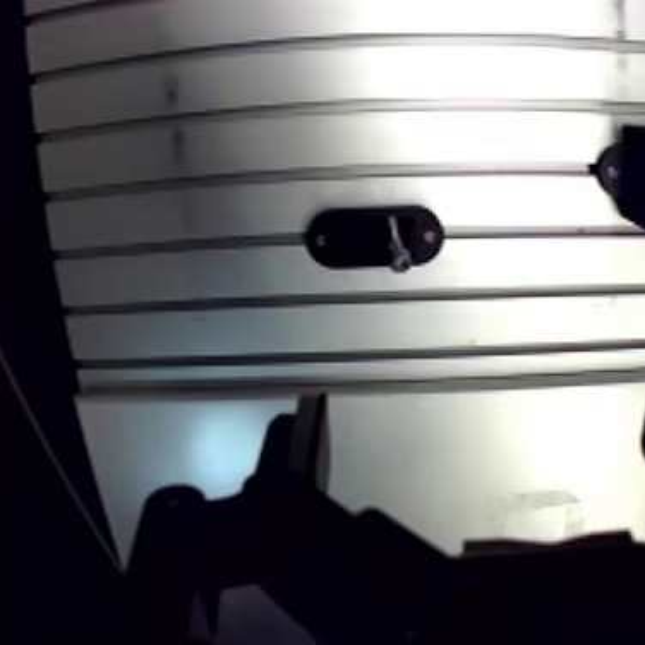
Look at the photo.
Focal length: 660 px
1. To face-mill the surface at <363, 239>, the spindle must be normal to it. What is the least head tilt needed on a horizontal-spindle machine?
72°
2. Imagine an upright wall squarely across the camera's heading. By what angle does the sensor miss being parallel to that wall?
70°
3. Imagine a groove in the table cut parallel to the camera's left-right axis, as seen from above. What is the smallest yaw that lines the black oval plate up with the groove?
3°
